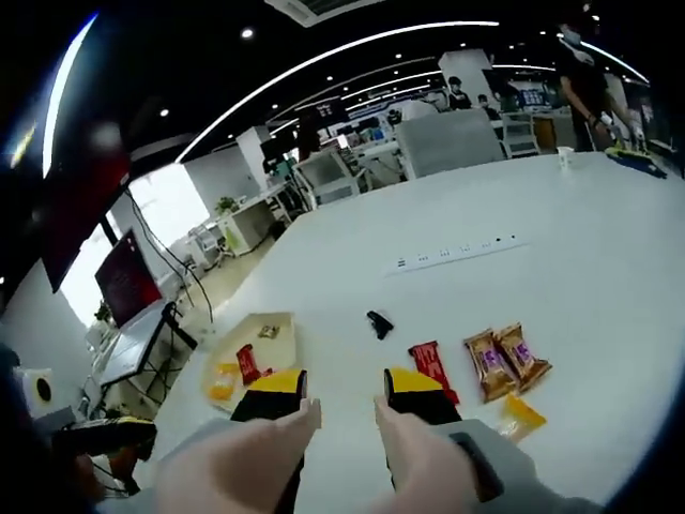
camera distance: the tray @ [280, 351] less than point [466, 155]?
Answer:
Yes
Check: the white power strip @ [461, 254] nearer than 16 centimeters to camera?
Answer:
No
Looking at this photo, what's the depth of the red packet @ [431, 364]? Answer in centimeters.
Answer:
Looking through the camera, the red packet @ [431, 364] is about 21.9 centimeters away.
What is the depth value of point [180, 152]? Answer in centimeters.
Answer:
Point [180, 152] appears at a camera distance of 369.9 centimeters.
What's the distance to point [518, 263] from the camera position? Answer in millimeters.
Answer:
Along the camera's viewing axis, point [518, 263] is 289 millimeters out.
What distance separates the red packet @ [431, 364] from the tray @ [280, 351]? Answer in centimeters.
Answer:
The actual distance between the red packet @ [431, 364] and the tray @ [280, 351] is close to 23.5 centimeters.
